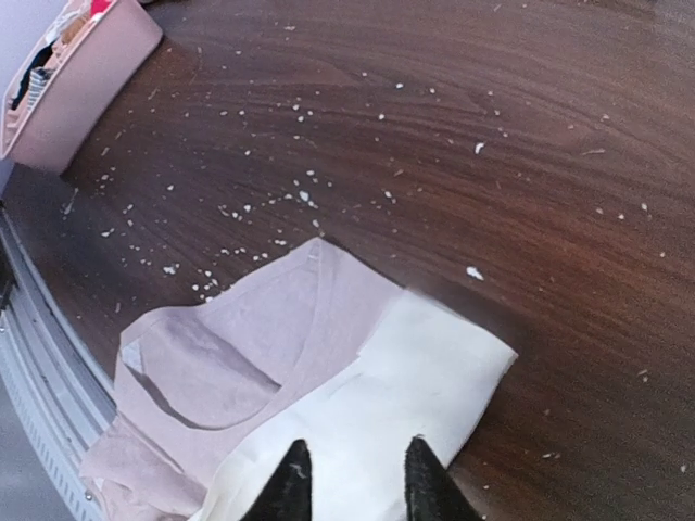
If this photo were flipped left-to-right, on which side would the pink cloth located at (206, 371) appear, right or left?
right
Scanning the photo from its right edge to its left, does the centre come after or before the pink cloth located at (206, 371)?
before
